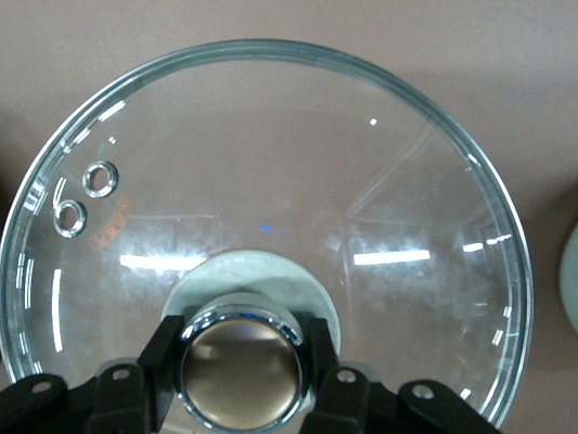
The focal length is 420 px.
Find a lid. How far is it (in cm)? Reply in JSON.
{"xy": [95, 226], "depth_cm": 19.1}
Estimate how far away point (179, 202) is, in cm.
19.1
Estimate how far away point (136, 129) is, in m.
0.185
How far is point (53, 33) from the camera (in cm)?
45.5
